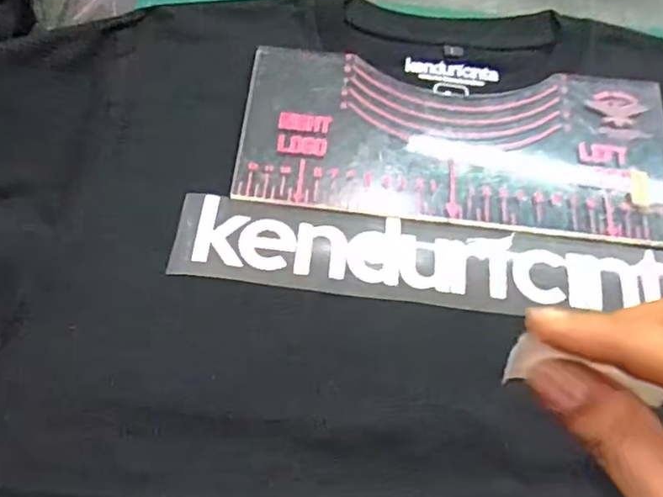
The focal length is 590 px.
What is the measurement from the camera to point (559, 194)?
0.361 metres

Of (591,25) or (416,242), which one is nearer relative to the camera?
(416,242)

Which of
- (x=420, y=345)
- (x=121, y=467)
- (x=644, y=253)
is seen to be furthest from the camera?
(x=644, y=253)

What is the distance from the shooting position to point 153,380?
300 mm

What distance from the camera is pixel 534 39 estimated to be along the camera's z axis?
0.412 meters

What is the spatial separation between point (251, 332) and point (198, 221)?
0.074 meters

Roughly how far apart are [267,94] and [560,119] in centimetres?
18.5

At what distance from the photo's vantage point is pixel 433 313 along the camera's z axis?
0.319 m

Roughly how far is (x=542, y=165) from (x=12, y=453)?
33.2 cm

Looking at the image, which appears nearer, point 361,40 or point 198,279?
point 198,279

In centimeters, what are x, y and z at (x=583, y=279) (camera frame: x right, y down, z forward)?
(13.7, 1.7, 34.0)

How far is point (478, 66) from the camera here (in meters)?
0.403

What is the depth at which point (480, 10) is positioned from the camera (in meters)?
0.431

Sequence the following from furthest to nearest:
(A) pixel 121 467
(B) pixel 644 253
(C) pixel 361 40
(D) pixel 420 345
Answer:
(C) pixel 361 40 → (B) pixel 644 253 → (D) pixel 420 345 → (A) pixel 121 467

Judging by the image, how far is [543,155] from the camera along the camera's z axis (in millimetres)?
372

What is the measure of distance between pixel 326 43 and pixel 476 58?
10.1 cm

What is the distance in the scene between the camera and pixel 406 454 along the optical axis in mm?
294

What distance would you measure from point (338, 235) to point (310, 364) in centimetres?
7.6

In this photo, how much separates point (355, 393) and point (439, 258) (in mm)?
91

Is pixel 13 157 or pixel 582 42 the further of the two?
pixel 582 42

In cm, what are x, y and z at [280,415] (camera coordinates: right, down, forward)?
(-2.7, 8.5, 30.0)

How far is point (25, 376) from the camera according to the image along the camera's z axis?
286 millimetres

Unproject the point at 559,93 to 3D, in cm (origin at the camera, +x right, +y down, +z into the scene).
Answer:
(14.4, -9.9, 39.0)
